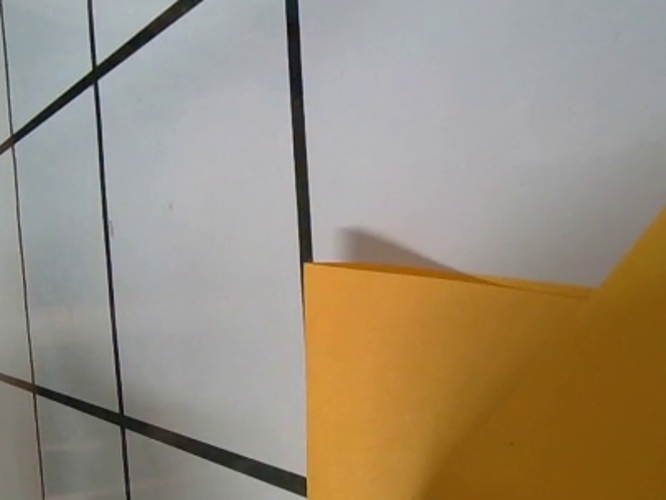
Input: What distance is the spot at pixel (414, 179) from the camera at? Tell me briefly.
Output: Around 9cm.
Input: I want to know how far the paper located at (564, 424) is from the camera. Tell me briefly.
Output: About 7cm.
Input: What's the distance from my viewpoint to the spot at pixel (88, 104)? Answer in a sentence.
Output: That's 20cm.
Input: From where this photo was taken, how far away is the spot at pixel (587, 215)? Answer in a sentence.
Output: Its depth is about 7cm.
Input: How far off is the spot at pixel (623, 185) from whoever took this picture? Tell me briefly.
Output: 7cm, roughly.
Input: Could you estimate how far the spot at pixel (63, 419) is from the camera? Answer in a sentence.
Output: The depth is 24cm.
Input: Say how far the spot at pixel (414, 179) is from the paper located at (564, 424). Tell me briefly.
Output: Just about 4cm.
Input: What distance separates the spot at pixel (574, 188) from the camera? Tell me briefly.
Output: Roughly 7cm.
